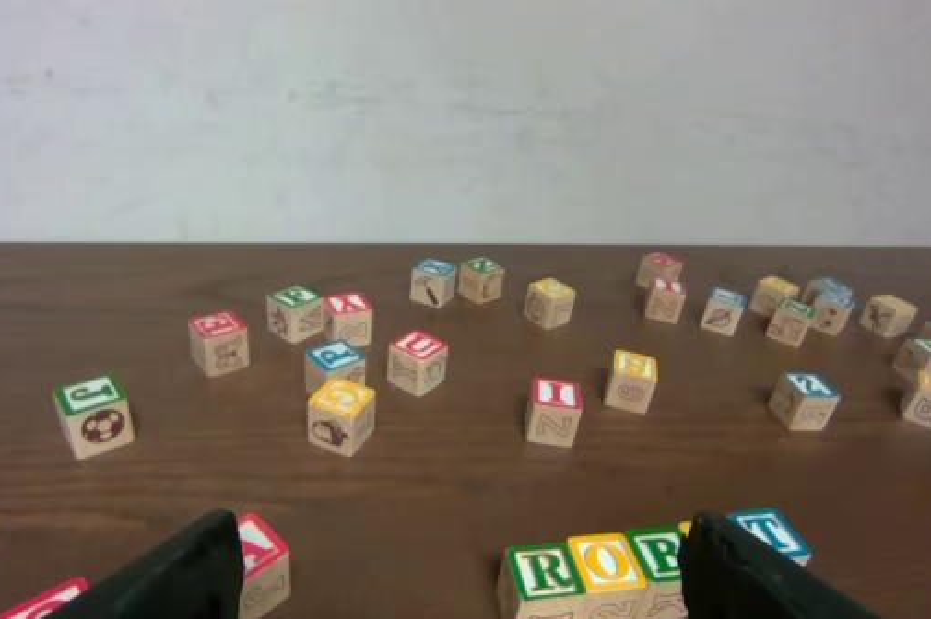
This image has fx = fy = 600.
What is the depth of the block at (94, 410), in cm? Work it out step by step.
Actual size ≈ 4.0 cm
Edges: (84, 381), (107, 449)
Size in pixels = √((107 − 84)² + (449 − 381)²) = 72 px
Distance = focal length × actual size / size in pixels = 600 × 4.0 / 72 = 33.3 cm
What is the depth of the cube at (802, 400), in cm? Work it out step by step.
Actual size ≈ 4.5 cm
Edges: (789, 429), (816, 374)
Size in pixels = √((816 − 789)² + (429 − 374)²) = 61 px
Distance = focal length × actual size / size in pixels = 600 × 4.5 / 61 = 44.3 cm
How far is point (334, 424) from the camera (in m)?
0.34
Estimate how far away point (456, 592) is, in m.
0.28
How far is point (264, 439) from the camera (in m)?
0.36
